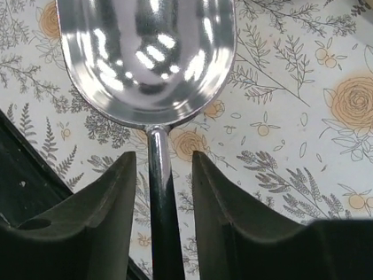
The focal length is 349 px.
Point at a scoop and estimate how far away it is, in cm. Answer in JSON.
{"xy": [144, 5], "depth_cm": 13.2}
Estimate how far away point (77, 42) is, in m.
0.135
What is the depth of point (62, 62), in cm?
35.1
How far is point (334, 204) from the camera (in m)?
0.273
